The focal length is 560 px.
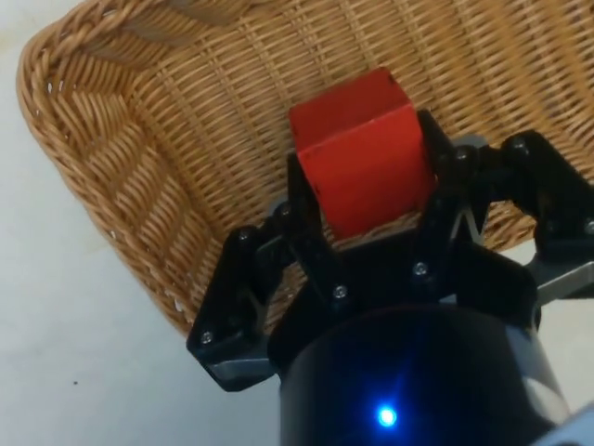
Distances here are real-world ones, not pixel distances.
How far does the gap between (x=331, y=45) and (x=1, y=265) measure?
24.8cm

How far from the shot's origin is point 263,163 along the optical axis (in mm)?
322

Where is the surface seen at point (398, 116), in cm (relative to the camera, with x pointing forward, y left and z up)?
(20.2, -3.6, 4.2)

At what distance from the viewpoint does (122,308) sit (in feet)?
1.240

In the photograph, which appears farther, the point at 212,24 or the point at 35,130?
the point at 212,24

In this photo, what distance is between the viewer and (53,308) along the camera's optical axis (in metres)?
0.378

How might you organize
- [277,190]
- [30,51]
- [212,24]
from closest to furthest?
1. [30,51]
2. [212,24]
3. [277,190]

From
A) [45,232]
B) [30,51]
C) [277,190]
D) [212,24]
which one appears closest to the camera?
[30,51]

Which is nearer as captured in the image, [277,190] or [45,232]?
[277,190]

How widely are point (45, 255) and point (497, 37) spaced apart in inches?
11.58

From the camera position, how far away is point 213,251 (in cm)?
33.3

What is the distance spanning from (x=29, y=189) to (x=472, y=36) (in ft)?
0.873

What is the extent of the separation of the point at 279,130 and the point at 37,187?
0.151 m

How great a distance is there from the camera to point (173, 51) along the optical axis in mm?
298

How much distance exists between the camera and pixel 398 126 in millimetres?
204

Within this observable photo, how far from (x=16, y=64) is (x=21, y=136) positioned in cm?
4.0

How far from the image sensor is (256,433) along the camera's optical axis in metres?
0.425

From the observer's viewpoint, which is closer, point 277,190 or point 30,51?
point 30,51

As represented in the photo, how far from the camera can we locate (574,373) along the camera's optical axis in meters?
0.392

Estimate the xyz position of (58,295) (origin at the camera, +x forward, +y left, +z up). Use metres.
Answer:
(0.374, 0.158, -0.041)

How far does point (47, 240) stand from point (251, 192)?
13.5cm

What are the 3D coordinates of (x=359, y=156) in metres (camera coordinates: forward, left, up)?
(0.208, -0.022, 0.028)

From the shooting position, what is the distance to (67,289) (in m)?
0.372
